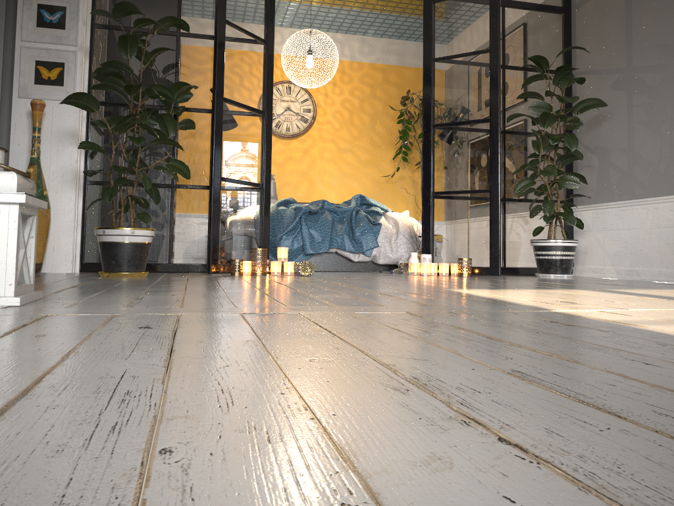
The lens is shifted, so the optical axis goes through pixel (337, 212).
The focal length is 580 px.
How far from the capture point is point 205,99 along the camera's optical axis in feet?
14.4

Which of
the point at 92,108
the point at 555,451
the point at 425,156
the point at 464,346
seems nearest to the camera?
the point at 555,451

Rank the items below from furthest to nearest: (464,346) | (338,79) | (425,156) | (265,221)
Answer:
1. (338,79)
2. (425,156)
3. (265,221)
4. (464,346)

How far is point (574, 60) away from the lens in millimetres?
5143

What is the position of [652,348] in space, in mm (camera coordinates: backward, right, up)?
(-1084, 588, -252)

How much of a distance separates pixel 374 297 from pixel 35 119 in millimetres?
2748

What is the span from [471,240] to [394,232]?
823mm

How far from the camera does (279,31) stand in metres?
7.30

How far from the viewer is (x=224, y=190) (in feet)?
13.2

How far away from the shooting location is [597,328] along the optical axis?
1.37 metres

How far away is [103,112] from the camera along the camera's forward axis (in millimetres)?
4221

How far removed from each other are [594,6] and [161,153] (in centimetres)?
375

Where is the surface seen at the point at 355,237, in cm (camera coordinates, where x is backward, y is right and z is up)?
(-501, 16, -21)

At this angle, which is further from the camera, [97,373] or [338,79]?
[338,79]

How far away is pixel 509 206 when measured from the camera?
16.3 ft

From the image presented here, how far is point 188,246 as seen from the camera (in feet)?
14.1

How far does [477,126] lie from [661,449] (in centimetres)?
424

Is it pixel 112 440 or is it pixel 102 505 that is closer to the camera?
pixel 102 505

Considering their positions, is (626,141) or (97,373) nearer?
(97,373)

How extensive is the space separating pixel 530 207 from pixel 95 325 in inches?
159

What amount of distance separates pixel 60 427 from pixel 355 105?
23.3 feet

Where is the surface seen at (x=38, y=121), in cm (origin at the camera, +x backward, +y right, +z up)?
(-376, -193, 59)

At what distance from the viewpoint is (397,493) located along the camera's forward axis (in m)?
0.42
